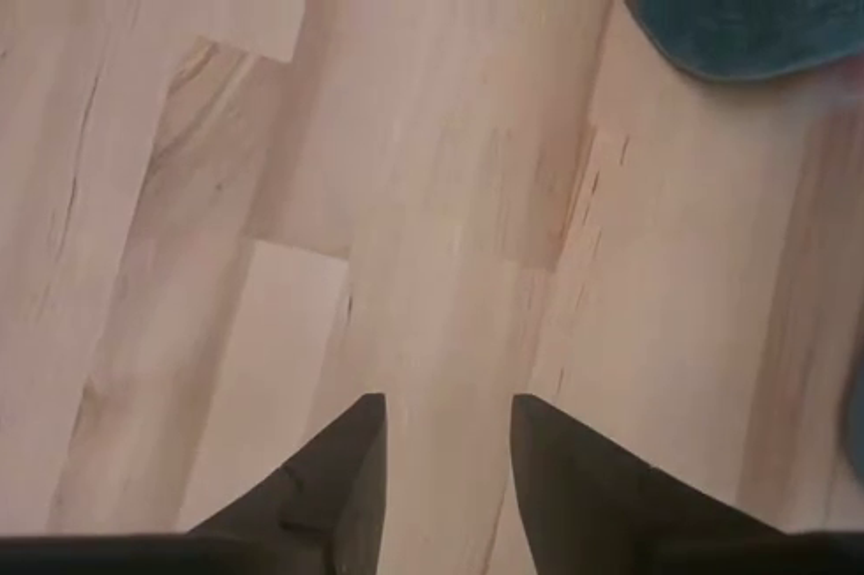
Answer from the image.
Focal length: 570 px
### How much lateral travel brings the tool tip in line with the grey-green hat at pixel <736, 41> (cm)?
14.1 to the right

### Wrist camera view: which way, up or down, to aim the gripper at the grey-green hat at pixel <736, 41>?
up

### In gripper-forward terms, how far away is the grey-green hat at pixel <736, 41> from the tips (cm)?
19.0

